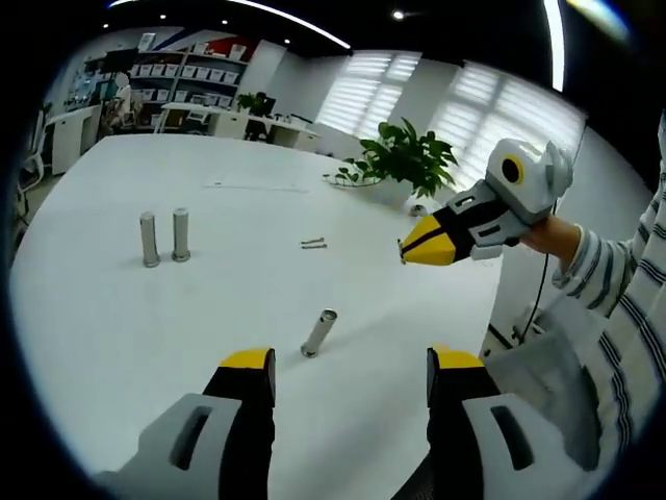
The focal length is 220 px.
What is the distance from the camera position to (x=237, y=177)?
19.16 inches

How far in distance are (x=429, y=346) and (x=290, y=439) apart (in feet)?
0.76

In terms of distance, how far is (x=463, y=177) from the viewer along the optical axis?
207.8cm

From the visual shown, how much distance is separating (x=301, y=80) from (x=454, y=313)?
553.1cm

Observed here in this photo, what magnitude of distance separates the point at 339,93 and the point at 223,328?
13.919ft

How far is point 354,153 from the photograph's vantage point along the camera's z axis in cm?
308.3

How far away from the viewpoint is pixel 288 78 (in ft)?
12.66

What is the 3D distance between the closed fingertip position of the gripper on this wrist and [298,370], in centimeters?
10.2

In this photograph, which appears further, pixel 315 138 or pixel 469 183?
pixel 315 138

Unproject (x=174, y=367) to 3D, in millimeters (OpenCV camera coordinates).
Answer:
(-148, 96, 126)

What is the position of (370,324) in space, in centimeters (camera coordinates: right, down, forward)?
(3.1, 9.3, 28.2)

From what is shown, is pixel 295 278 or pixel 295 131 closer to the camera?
pixel 295 278

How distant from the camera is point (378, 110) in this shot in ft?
8.94

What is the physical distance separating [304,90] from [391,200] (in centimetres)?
464.2

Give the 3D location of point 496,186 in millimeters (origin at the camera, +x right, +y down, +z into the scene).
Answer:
(154, -70, 181)

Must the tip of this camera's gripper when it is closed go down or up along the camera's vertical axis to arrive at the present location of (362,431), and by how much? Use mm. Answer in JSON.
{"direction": "down", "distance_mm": 105}

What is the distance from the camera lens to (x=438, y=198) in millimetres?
2281

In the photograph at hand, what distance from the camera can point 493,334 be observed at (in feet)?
6.28

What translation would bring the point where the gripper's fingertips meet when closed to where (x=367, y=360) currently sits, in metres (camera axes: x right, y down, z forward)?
(0.020, 0.062, 0.115)

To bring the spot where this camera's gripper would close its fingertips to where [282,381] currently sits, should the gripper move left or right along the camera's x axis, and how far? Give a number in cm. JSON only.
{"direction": "left", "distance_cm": 6.2}

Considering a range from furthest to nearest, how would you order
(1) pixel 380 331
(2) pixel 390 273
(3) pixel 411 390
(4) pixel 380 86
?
(4) pixel 380 86 > (2) pixel 390 273 > (1) pixel 380 331 > (3) pixel 411 390

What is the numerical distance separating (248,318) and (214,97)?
5.05 m

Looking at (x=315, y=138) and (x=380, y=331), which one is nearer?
(x=380, y=331)

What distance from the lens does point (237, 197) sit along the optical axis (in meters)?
0.41

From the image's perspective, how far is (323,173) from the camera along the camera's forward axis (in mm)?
864

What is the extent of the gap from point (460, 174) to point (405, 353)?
2.40m

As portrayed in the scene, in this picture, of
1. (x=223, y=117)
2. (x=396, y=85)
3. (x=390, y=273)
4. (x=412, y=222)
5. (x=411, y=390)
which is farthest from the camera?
(x=396, y=85)
